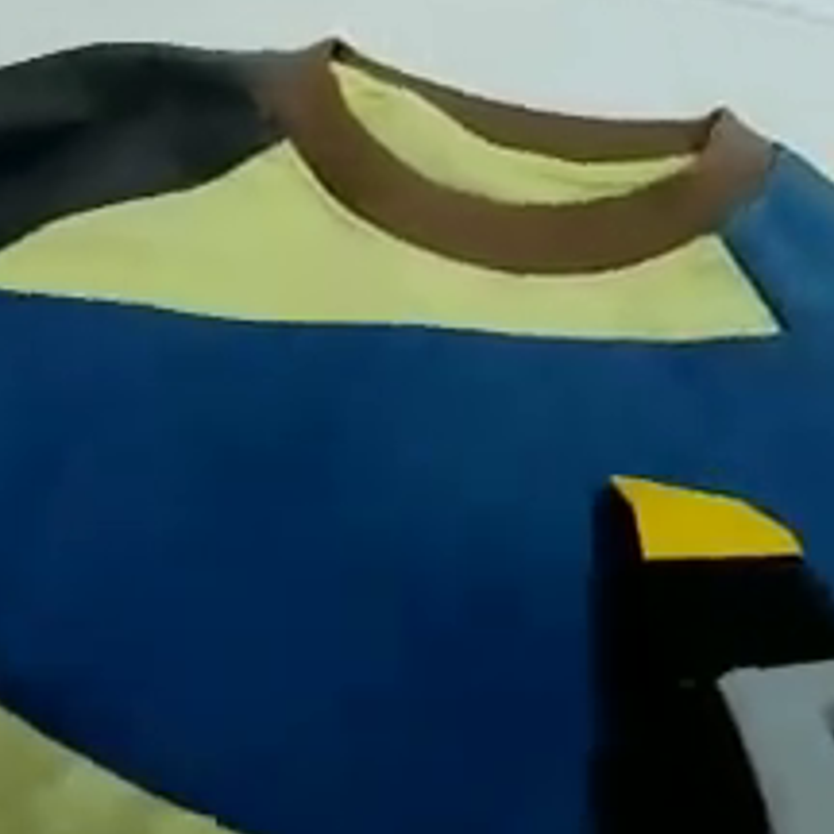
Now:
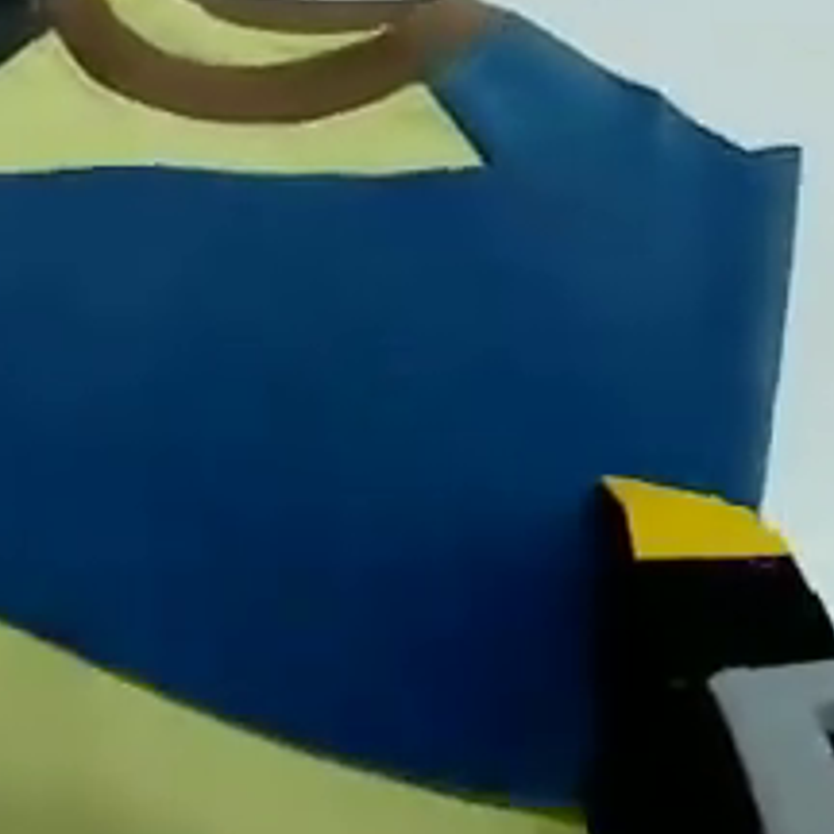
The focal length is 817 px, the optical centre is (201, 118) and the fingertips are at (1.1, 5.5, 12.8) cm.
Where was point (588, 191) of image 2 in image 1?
out of view
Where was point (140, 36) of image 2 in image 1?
[394, 154]
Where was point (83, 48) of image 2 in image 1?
[324, 163]
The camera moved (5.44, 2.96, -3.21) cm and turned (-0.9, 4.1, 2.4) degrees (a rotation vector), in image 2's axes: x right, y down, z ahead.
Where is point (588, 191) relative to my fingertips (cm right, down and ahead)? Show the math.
In image 1: out of view, so can't triangulate
Depth by eye: about 18.0 cm
Right of the camera: about 9.3 cm
Down from the camera: about 1.8 cm
Offset = (right, down, depth) - fingertips = (9.3, 1.8, 18.0) - (1.1, 5.5, 12.8) = (8.2, -3.7, 5.2) cm
Would closing now pinch that exact spot? no
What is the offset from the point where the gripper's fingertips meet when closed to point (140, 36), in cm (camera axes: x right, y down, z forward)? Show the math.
In image 1: (394, 154)
Lens distortion: small
Without the rotation = (394, 154) rotated by (0.9, -4.1, -2.4) degrees = (334, 134)
Parallax in x = 334 - 140 = 194 px
Pixels from centre = 334 - 201 = 133 px
Depth = (focal length * move right - pixels from centre * move ahead) / parallax = (817 * 5.44 - 133 * (-3.21)) / 194 = (4444.48 - (-426.93)) / 194 = 4871.41 / 194 = 25.1 cm
Right of the camera = (x - centre x) * depth / focal length = (140 - 201) * 25.1 / 817 = -1.9 cm
Down from the camera = (y - centre y) * depth / focal length = (36 - 118) * 25.1 / 817 = -2.5 cm
Offset = (right, down, depth) - fingertips = (-1.9, -2.5, 25.1) - (1.1, 5.5, 12.8) = (-3.0, -8.0, 12.3) cm
Would closing now pinch that exact spot? no
